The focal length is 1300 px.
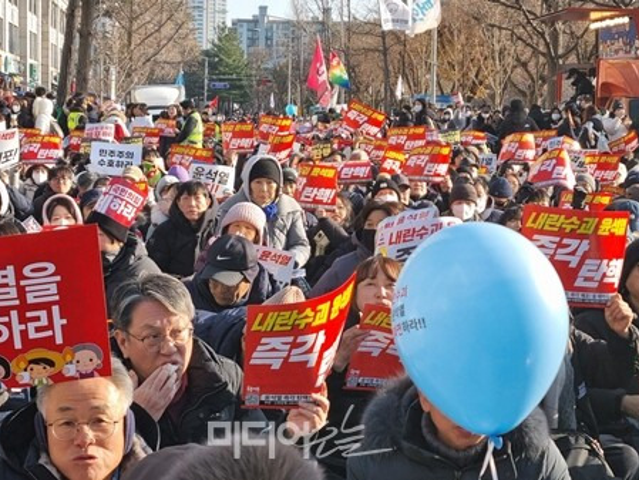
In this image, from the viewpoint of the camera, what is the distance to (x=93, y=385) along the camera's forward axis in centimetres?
374

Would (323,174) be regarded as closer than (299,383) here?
No

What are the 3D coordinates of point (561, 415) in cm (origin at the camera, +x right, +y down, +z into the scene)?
(91, 66, 493)

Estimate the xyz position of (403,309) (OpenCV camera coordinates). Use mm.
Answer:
(223, 185, 3460)

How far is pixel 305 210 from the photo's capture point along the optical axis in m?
11.5

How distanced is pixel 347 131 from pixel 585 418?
16.6 m

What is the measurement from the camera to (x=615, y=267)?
5979 mm

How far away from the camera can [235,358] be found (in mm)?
5242

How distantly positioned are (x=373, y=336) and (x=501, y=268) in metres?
1.80

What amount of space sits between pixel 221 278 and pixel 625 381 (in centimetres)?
187

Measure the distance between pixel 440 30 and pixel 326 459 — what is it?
205ft

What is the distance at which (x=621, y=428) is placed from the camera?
5.76 meters

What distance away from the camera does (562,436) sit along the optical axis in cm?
461

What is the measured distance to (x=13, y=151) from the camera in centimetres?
1279

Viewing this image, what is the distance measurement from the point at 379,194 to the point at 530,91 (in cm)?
6097

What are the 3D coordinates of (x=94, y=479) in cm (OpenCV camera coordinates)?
(-61, 65, 351)

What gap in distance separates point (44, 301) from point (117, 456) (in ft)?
1.87

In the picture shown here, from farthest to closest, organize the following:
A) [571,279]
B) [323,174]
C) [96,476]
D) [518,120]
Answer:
[518,120], [323,174], [571,279], [96,476]

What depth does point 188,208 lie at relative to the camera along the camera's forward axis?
354 inches

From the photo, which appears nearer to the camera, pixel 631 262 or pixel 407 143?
pixel 631 262

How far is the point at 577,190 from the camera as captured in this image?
11.6m

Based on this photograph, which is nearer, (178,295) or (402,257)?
(178,295)

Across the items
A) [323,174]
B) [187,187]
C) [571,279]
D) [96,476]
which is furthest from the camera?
[323,174]
